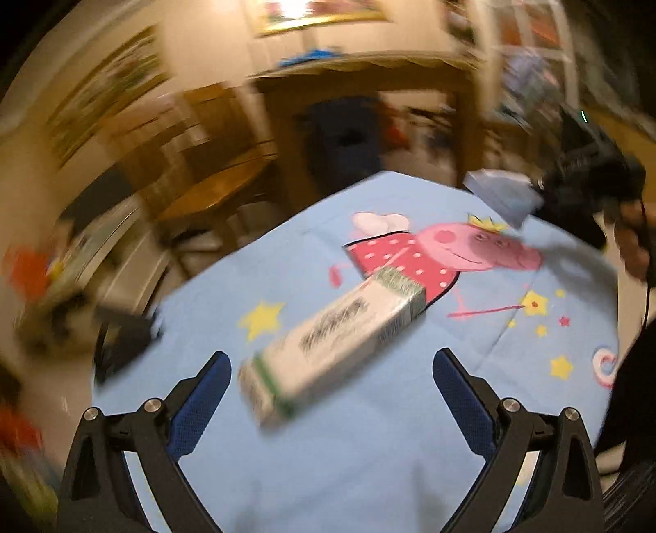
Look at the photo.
> how far away is the spot at pixel column 529, row 276 from the spot at pixel column 377, row 219
In meters, please.
0.21 m.
> how far away is the spot at pixel column 206, row 381 from the spot at pixel column 245, row 131
In meters, please.
1.61 m.
> how far away is the spot at pixel column 182, row 161 from the spot at pixel column 261, row 257
In meters, please.
0.95 m.
> The spot at pixel column 261, row 257 is further than the spot at pixel column 529, row 276 by how much (meters)?
0.13 m.
> distance camera the spot at pixel column 245, row 131
In meters, please.
1.28 m.
> distance from camera to the spot at pixel column 182, row 161 (meters)?
0.89 m.
> Which would the camera see as farther away: the spot at pixel column 310, row 298 or the spot at pixel column 377, row 219?
The spot at pixel column 377, row 219.
> What's the depth to the spot at pixel column 206, row 381 (meters)?
0.08 m.
